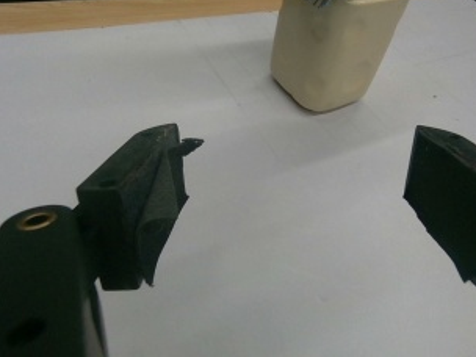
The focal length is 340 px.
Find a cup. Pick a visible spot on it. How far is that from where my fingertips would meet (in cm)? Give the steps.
Where the fingertips would meet: at (294, 154), depth ≈ 10.8 cm
Cup: at (337, 44), depth ≈ 25.6 cm
Ahead = object depth - fingertip depth = 25.6 - 10.8 = 14.8 cm
Right of the fingertips ≈ 3.9 cm
Down from the fingertips ≈ -9.0 cm
Distance = √(ahead² + right² + down²) = √(14.8² + 3.9² + (-9.0)²) = 17.8 cm
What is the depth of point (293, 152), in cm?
28.2
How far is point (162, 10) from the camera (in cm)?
42.3
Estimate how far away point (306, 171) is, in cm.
27.1
